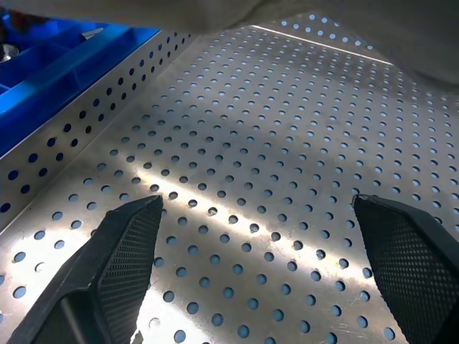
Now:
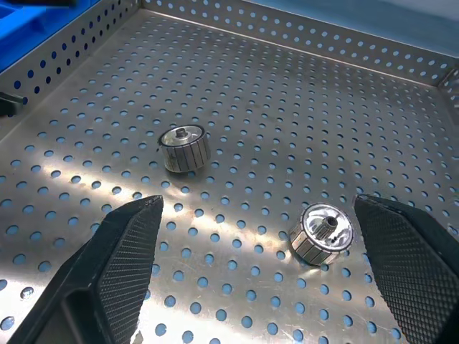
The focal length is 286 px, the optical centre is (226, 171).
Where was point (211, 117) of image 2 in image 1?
[289, 132]
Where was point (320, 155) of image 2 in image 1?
[411, 183]
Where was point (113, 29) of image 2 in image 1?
[194, 36]
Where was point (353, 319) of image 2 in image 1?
out of view
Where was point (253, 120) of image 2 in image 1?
[334, 138]
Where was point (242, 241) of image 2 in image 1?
[322, 273]
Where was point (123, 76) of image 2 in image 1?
[202, 84]
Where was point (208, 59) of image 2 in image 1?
[286, 70]
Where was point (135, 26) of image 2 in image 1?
[213, 34]
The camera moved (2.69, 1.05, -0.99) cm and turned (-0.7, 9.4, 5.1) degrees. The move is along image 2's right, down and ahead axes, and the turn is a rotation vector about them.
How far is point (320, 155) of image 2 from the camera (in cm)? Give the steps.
In image 1: (411, 183)
Lens distortion: small
Corrected for the turn = (411, 183) rotated by (0.7, -9.4, -5.1) degrees = (351, 166)
Parallax in x = 351 - 320 = 31 px
Pixels from centre = 351 - 226 = 125 px
Depth = (focal length × move right - pixels from centre × move ahead) / parallax = (286 × 2.69 - 125 × (-0.99)) / 31 = (769.34 - (-123.75)) / 31 = 893.09 / 31 = 28.8 cm
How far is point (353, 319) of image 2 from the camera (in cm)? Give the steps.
In image 1: out of view, so can't triangulate
Depth ≈ 19.0 cm
